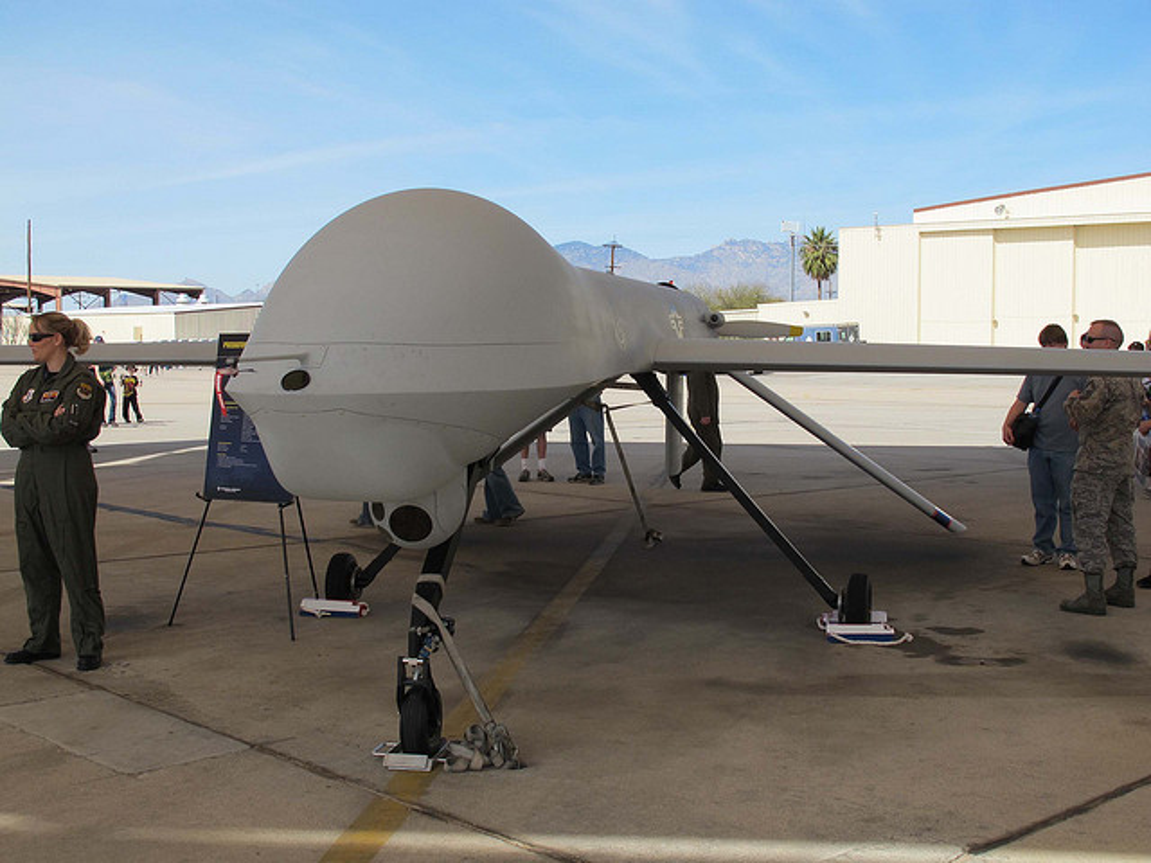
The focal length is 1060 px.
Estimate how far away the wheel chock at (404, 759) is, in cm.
476.2
